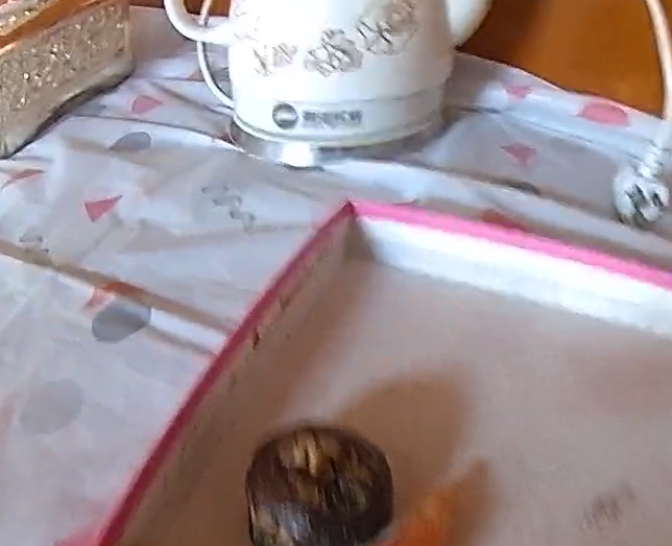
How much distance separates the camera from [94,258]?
33.4 centimetres

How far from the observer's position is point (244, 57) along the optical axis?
1.275ft

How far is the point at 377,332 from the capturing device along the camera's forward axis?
0.268 meters

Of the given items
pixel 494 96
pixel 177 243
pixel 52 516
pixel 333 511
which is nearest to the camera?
pixel 333 511

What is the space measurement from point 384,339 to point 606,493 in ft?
0.359

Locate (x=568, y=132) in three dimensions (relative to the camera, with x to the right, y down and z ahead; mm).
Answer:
(159, -107, 436)

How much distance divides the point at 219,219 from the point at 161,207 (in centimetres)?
4.3

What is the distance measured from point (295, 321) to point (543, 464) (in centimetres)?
11.6

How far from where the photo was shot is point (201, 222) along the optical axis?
0.351m

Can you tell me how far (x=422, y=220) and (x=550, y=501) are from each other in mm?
144

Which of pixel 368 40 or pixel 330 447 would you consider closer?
pixel 330 447

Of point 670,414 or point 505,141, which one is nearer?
point 670,414

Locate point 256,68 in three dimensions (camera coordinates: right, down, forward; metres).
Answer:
(-0.055, -0.127, 0.385)

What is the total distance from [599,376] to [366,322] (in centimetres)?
10.1

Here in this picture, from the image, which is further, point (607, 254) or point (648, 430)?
point (607, 254)

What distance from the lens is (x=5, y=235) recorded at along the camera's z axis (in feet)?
1.200

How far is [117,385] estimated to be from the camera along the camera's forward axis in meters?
0.257

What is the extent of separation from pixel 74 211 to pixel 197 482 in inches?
9.10

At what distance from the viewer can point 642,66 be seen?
41.8cm

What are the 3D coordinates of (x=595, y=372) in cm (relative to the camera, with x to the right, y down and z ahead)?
(10.6, 3.9, 24.5)

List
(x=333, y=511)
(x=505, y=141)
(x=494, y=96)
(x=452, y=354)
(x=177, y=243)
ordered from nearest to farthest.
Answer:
(x=333, y=511)
(x=452, y=354)
(x=177, y=243)
(x=505, y=141)
(x=494, y=96)

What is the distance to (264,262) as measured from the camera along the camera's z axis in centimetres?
31.8

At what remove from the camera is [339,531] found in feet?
0.570
